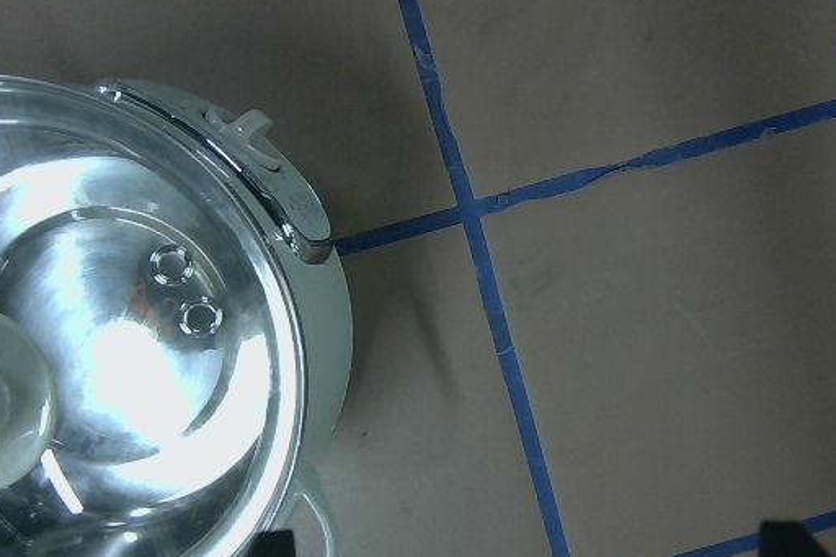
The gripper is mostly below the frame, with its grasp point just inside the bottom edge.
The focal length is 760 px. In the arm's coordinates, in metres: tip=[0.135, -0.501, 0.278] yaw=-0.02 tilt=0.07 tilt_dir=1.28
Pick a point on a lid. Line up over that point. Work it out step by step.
Lid: pixel (141, 383)
Spot straight below the gripper: (479, 346)
Gap right in the image: about -0.176 m
Gap up in the image: about -0.009 m
Image right, in the arm's axes = (cos(yaw), sin(yaw)) = (cos(-0.02), sin(-0.02)) = (1.000, -0.020)
Image up, in the arm's axes = (-sin(yaw), cos(yaw)) = (0.020, 1.000)
Move = gap right * image right + gap up * image up = -0.176 * (1.000, -0.020) + (-0.009) * (0.020, 1.000) = (-0.176, -0.005) m
New position = tip + move = (0.135, -0.501) + (-0.176, -0.005) = (-0.041, -0.506) m
Distance to move = sqrt((-0.176)^2 + (-0.005)^2) = 0.176 m
Already lined up (within 0.02 m)? 0.176 >= 0.02, so no
